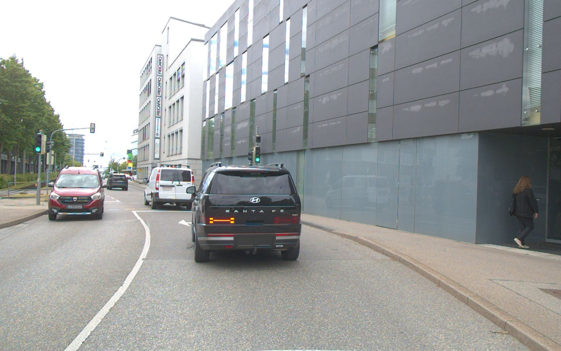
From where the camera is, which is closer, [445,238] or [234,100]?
[445,238]

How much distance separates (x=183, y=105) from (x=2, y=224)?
130 ft

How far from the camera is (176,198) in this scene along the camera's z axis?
21.5 meters

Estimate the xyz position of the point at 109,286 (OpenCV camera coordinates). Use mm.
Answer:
(-2391, 1484, 6726)

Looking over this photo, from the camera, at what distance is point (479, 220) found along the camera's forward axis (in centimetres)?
1227

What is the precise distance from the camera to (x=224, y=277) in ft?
24.2

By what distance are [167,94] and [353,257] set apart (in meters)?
57.3

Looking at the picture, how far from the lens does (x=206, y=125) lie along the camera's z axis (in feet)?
132

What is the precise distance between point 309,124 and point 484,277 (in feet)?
49.1

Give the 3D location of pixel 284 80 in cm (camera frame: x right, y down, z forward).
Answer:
(19, -462, 2441)

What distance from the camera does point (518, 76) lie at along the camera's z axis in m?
11.0

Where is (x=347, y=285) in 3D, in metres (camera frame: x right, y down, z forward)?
(0.95, 1.50, 6.84)

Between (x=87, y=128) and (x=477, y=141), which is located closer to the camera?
(x=477, y=141)

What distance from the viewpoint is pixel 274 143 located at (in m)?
25.7

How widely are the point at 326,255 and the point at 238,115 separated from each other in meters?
23.3

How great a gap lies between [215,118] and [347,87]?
2037cm

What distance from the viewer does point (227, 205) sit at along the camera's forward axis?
758 centimetres

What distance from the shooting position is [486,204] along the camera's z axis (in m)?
12.4

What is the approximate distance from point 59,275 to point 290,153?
16.8 meters

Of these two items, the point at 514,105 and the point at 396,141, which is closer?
the point at 514,105

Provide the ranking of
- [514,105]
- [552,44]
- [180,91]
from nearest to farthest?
1. [552,44]
2. [514,105]
3. [180,91]

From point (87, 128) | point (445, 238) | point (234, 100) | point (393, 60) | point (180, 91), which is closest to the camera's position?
point (445, 238)

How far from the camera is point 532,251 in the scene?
36.1 ft
